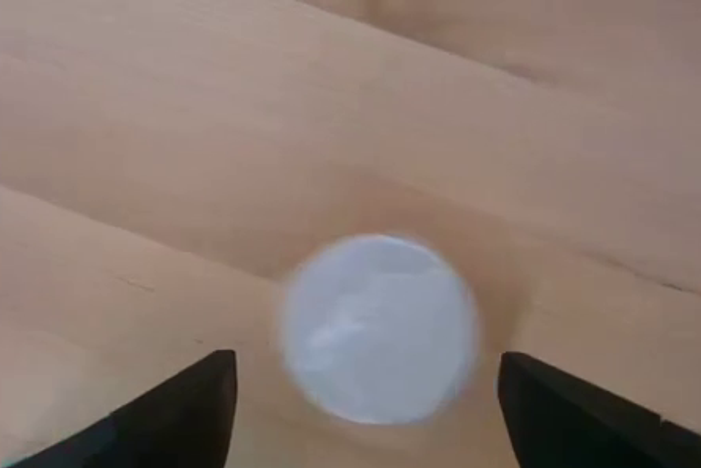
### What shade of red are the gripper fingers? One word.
Black

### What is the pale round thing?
A shiny white disc or lid

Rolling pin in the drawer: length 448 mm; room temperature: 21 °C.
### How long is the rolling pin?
448 mm

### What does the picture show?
A blurry, round white object sits on a light wooden surface between two black gripper fingers.

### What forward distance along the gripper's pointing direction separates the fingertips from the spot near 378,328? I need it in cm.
1.4 centimeters

